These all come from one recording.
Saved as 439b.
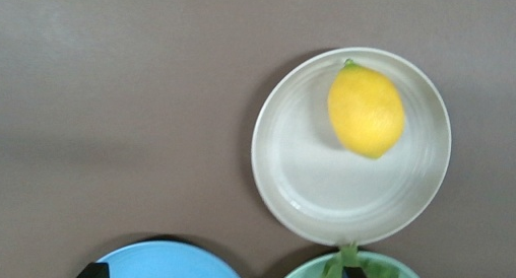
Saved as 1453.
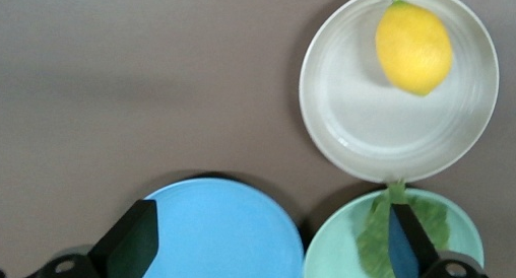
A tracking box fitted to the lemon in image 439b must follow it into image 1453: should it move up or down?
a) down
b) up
b
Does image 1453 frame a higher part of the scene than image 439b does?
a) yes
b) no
b
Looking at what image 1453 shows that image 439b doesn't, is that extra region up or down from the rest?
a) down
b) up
a
